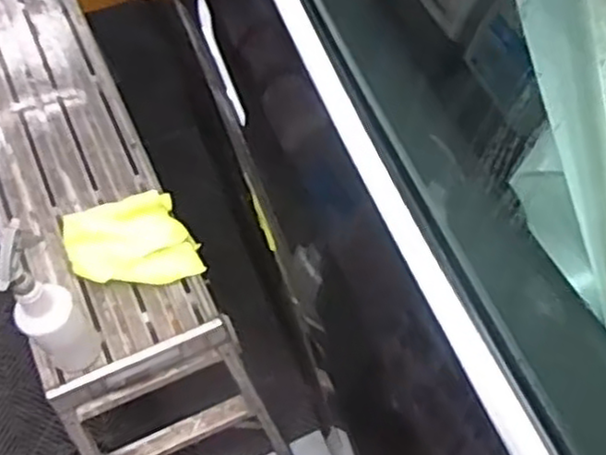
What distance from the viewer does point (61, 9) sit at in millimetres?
1624

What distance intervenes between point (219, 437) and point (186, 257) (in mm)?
528

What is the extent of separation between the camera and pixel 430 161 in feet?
3.952

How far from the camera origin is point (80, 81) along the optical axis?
1.551 m

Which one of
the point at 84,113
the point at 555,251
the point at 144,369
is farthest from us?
the point at 84,113

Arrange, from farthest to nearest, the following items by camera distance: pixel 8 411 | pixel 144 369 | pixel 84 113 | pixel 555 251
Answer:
pixel 8 411
pixel 84 113
pixel 144 369
pixel 555 251

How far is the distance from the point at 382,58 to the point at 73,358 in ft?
2.348

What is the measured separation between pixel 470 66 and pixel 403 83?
10.9 centimetres

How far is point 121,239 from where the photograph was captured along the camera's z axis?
1294 mm

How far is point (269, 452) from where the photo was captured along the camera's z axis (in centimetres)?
160.6

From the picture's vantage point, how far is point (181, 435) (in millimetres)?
1415

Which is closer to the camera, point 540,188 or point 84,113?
point 540,188

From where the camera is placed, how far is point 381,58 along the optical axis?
46.53 inches

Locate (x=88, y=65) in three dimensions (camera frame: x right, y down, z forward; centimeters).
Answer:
(-45.4, -33.9, 156.9)

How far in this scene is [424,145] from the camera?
120.2 cm

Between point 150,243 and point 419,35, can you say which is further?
point 150,243

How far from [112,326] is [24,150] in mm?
438

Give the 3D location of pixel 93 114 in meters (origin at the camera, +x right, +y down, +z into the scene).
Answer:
(-0.425, -0.226, 1.499)

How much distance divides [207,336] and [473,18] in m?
0.675

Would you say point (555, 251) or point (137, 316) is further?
point (137, 316)

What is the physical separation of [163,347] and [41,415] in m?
0.627

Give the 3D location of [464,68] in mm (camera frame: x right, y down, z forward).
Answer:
(255, -249, 1159)

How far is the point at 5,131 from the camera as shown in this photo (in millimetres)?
1478
